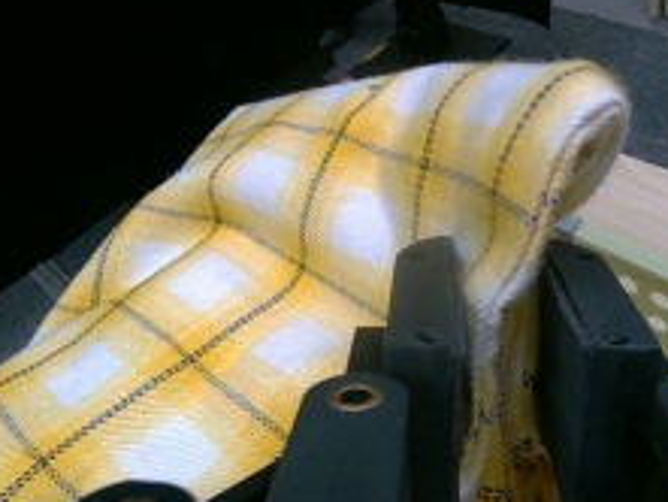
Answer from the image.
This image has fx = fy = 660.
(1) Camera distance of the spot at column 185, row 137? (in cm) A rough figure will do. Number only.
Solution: 145
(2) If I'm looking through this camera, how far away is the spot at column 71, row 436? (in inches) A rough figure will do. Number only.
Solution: 5
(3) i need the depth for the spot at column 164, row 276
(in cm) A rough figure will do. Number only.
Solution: 15
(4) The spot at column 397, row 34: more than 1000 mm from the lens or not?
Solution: yep
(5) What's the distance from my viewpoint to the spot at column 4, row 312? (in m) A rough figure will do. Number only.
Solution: 1.48
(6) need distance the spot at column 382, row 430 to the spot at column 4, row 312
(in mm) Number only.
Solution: 1571
